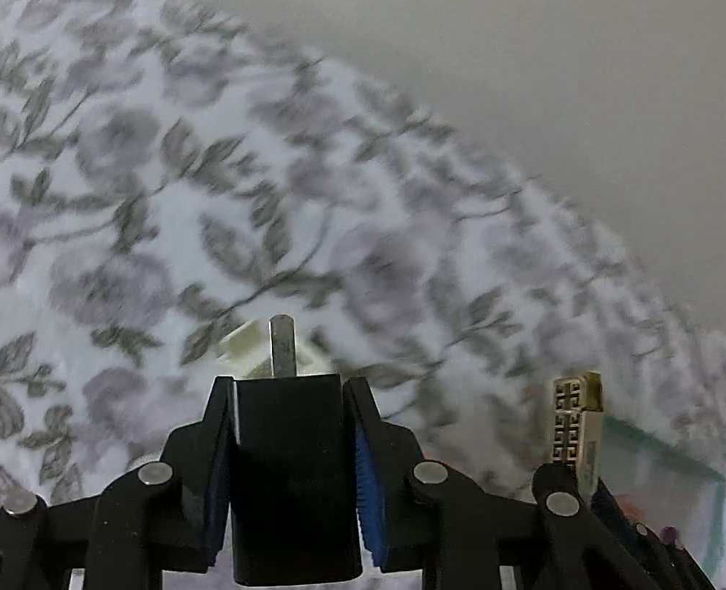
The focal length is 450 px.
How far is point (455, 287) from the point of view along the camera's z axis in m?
0.299

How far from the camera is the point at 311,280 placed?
0.267 meters

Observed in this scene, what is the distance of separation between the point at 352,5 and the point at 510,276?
267 mm

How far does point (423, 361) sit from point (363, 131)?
0.604 ft

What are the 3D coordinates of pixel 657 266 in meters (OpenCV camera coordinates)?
(0.328, -0.027, 0.414)

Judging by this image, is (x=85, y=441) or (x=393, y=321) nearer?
(x=85, y=441)

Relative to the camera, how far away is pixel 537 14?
0.293 meters

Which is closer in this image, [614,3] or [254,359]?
[254,359]

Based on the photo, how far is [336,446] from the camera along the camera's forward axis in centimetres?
9.9

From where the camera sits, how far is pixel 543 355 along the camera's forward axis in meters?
0.305

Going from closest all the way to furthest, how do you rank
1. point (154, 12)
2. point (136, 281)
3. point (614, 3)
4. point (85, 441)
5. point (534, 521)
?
point (534, 521), point (85, 441), point (136, 281), point (614, 3), point (154, 12)

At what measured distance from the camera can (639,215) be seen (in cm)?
39.0

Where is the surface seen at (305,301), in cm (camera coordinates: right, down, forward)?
(-3.3, 0.4, 26.0)

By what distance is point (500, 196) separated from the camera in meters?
0.358

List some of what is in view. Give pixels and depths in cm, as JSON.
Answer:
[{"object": "black plug adapter", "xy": [292, 475], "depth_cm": 9.4}]

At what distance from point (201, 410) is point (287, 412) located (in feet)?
0.445

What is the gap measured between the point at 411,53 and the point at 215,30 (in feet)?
0.592

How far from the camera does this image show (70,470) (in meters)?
0.176
